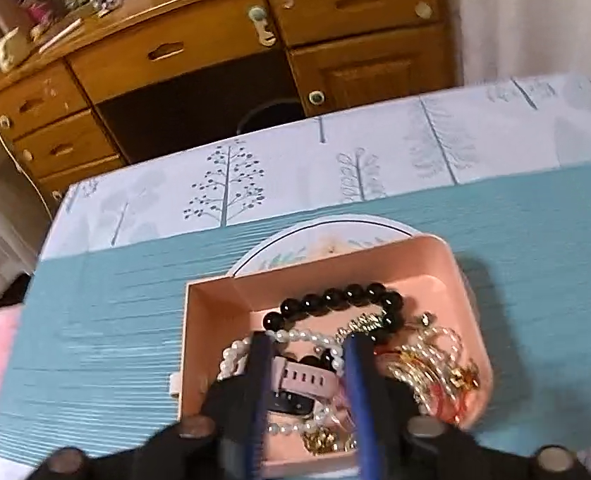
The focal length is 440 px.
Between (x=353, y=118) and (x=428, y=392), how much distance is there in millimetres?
302

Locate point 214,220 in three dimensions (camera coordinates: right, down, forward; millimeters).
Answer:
(-77, -18, 403)

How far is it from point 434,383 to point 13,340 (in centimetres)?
40.7

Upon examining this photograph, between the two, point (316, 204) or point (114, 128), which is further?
point (114, 128)

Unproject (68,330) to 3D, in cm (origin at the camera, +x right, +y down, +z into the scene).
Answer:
(-21.6, 8.7, 36.6)

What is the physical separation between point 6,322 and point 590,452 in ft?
2.518

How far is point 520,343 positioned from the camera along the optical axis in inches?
9.84

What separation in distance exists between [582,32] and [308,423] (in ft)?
1.626

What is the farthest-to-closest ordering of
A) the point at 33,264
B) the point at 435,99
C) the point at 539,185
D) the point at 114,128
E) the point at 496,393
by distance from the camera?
the point at 33,264 → the point at 114,128 → the point at 435,99 → the point at 539,185 → the point at 496,393

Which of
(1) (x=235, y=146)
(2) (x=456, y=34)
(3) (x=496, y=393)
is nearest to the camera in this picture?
(3) (x=496, y=393)

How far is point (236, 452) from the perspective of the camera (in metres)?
0.073

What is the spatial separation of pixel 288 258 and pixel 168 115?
1000 millimetres

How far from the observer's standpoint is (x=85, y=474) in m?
0.063

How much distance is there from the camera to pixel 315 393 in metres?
0.226

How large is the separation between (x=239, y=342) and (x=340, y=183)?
194 mm

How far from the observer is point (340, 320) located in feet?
0.981

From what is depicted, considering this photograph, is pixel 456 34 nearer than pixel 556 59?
No

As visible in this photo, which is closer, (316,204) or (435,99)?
(316,204)

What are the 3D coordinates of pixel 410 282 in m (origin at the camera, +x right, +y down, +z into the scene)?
(0.082, 0.031, 0.301)

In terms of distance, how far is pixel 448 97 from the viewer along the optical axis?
16.77 inches

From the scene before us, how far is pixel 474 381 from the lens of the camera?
0.228 metres

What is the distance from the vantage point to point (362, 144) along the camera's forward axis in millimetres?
414

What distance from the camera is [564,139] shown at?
346 mm
